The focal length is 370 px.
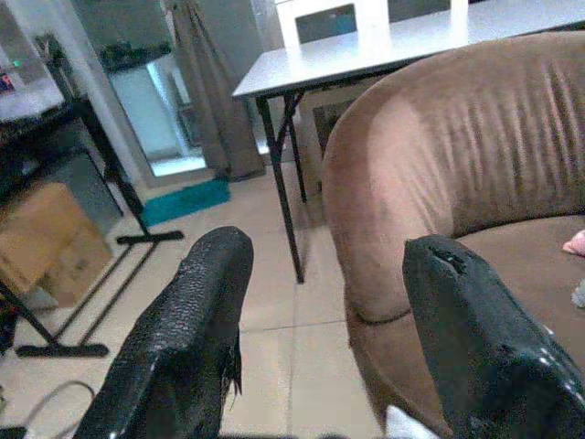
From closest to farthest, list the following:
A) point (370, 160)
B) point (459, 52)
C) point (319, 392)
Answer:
point (370, 160) < point (459, 52) < point (319, 392)

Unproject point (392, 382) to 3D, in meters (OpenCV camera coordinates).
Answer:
(0.151, 0.264, 0.601)

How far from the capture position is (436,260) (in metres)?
0.083

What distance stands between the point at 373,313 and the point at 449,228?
0.884 ft

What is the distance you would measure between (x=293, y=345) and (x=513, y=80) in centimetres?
86.5

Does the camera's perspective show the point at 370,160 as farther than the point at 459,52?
No

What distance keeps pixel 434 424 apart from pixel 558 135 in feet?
1.964

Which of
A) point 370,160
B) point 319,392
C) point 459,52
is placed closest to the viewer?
point 370,160

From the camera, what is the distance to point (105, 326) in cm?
132.3

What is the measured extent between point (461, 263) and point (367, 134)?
62.3cm

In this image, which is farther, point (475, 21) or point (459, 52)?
point (475, 21)

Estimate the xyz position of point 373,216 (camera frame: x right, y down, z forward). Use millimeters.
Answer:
(120, -4, 601)

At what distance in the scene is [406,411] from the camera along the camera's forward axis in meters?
0.579

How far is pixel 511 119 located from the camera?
2.454 ft

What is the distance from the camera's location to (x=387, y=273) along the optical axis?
60.5 cm

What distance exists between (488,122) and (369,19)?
840 mm

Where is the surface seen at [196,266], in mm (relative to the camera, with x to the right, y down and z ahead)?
(-21, 10, 76)

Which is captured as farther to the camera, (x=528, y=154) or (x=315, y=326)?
(x=315, y=326)

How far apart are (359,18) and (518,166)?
0.913 metres

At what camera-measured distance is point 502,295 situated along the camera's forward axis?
0.069m

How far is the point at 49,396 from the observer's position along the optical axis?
112.7 centimetres

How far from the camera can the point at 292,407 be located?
947 mm

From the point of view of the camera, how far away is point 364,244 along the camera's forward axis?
597 mm
